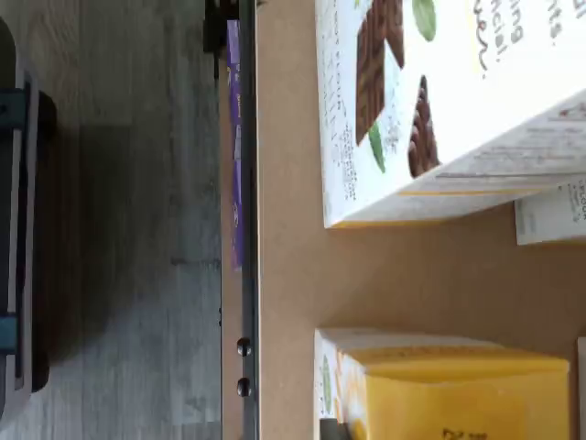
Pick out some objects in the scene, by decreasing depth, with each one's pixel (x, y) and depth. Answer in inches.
1. purple box: [233, 26]; 28.5 in
2. yellow and white box: [558, 214]; 9.1 in
3. yellow and white box: [429, 109]; 5.0 in

